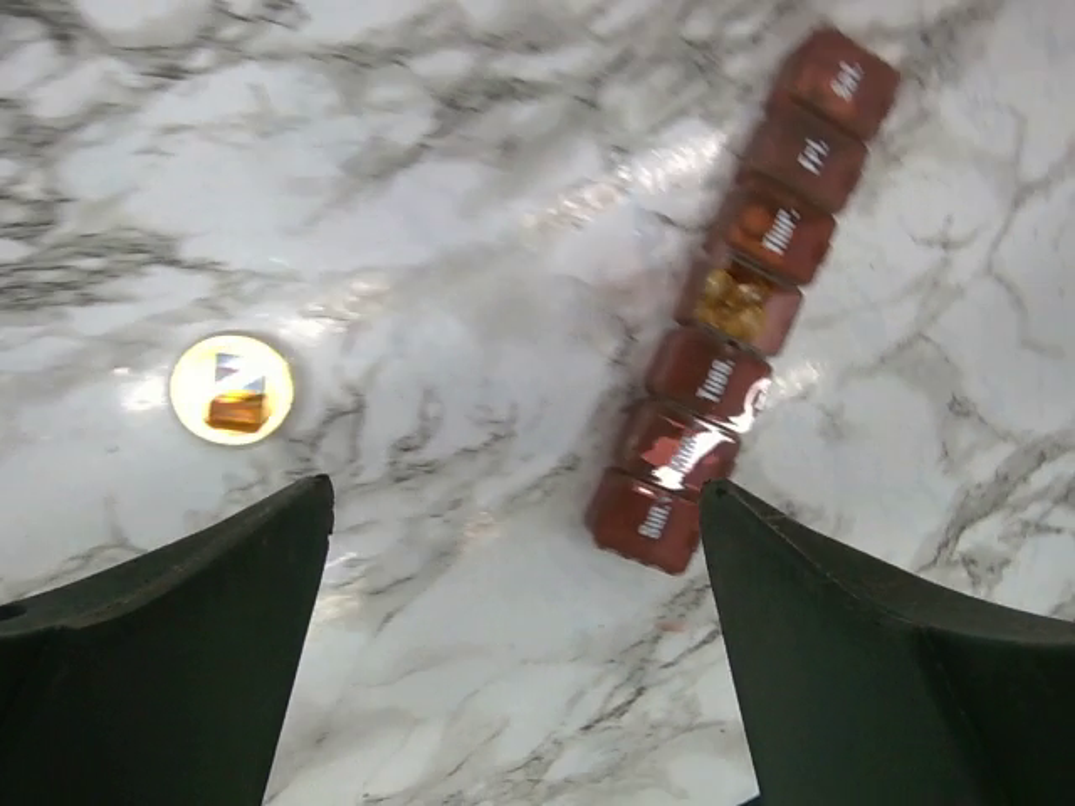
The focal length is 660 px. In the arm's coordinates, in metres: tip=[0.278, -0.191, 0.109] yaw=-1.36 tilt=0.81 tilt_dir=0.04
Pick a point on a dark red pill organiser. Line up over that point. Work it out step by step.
Dark red pill organiser: at (830, 101)
Spot straight below the gripper: (478, 441)
Offset right in the picture ≈ 0.123 m
Offset up in the picture ≈ 0.121 m
Picture right, in the arm's axes = (cos(yaw), sin(yaw)) = (cos(-1.36), sin(-1.36)) = (0.209, -0.978)
Picture up, in the arm's axes = (-sin(yaw), cos(yaw)) = (0.978, 0.209)
Move = offset right × picture right + offset up × picture up = 0.123 × (0.209, -0.978) + 0.121 × (0.978, 0.209) = (0.144, -0.095) m
Target = tip + move = (0.278, -0.191) + (0.144, -0.095) = (0.422, -0.286) m
Length of the move = √(0.144² + (-0.095)²) = 0.173 m
Lined up already (within 0.02 m)? 0.173 ≥ 0.02, so no
